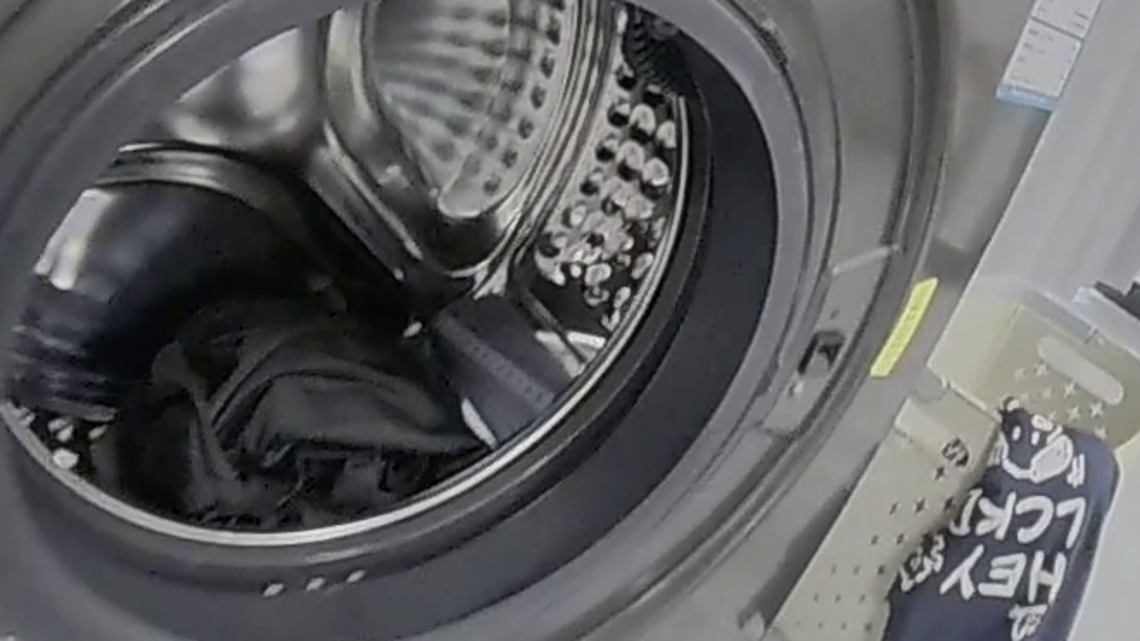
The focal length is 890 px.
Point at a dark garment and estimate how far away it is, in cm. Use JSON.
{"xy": [282, 415], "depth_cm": 45.0}
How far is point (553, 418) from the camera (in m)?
0.453
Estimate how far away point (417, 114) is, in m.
0.581
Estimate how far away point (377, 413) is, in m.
0.462
